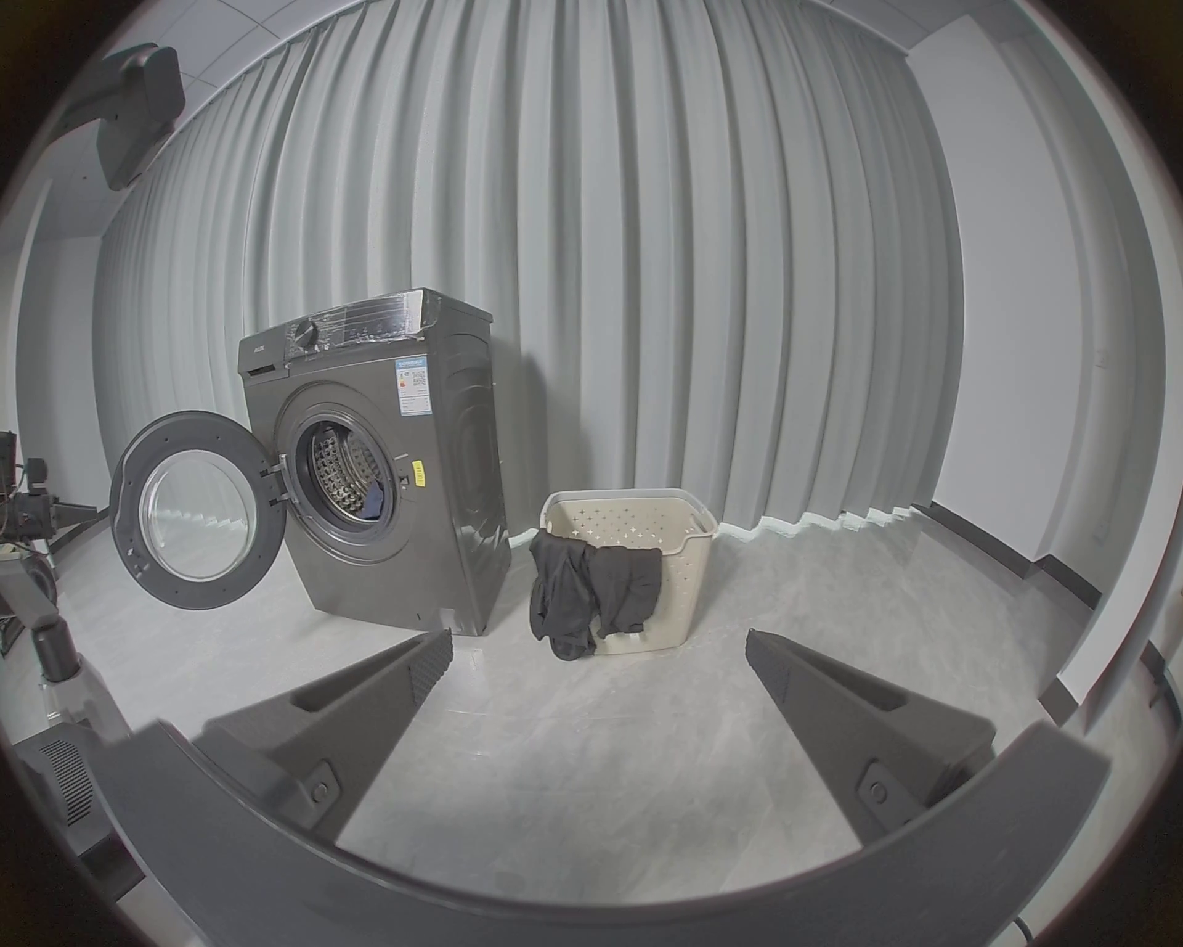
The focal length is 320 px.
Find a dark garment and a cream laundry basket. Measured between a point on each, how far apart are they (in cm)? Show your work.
Dark garment: at (613, 583), depth ≈ 60.6 cm
Cream laundry basket: at (667, 521), depth ≈ 88.4 cm
Gap across the image ≈ 18.8 cm
Depth gap = 88.4 - 60.6 = 27.8 cm
Total distance = sqrt(gap across the image^2 + depth gap^2) = sqrt(18.8^2 + 27.8^2) = 33.6 cm
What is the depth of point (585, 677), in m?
0.687
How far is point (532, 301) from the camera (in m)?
1.004
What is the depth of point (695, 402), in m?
1.155
